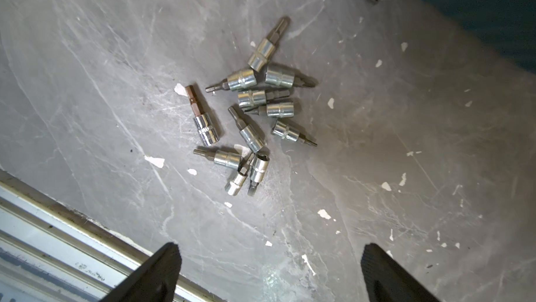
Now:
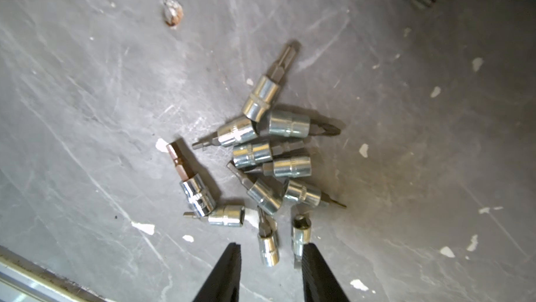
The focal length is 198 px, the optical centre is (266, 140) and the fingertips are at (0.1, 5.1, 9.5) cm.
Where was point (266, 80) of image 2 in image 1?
[266, 41]
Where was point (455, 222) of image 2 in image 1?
[391, 162]
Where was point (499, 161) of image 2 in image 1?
[419, 117]
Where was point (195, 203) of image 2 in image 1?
[203, 134]
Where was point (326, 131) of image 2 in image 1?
[305, 83]
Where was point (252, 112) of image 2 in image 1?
[254, 64]
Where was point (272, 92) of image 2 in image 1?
[270, 50]
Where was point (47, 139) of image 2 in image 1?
[80, 77]
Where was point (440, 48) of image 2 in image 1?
[381, 33]
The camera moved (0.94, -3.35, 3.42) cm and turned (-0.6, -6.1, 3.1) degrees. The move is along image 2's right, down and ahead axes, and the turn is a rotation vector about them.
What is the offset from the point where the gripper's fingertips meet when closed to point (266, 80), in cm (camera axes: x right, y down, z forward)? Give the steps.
In image 1: (266, 41)
Lens distortion: small, but non-square pixels can throw off triangulation
Estimated depth ≈ 8.6 cm
Right of the camera ≈ 0.0 cm
Down from the camera ≈ -2.4 cm
From the fingertips = (right, down, depth) - fingertips = (0.0, -2.4, 8.6) - (0.1, 5.1, 9.5) = (-0.1, -7.5, -0.9) cm
Is that point where the fingertips would close? no
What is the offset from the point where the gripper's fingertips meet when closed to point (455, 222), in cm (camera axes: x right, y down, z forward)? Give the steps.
In image 1: (391, 162)
Lens distortion: small
With the camera's turn undone = (391, 162) rotated by (0.6, 6.1, -3.1) degrees = (424, 154)
Disparity in y = 154 - 222 = -68 px
Pixels from centre = 154 - 140 = 14 px
Depth = (focal length × move down - pixels from centre × move ahead) / disparity = (198 × (-3.35) - 14 × 3.42) / (-68) = (-663.3 - 47.88) / (-68) = -711.18 / (-68) = 10.5 cm
Right of the camera ≈ 10.1 cm
Down from the camera ≈ 4.1 cm
From the fingertips = (right, down, depth) - fingertips = (10.1, 4.1, 10.5) - (0.1, 5.1, 9.5) = (10.0, -1.0, 1.0) cm
Is that point where the fingertips would close? no
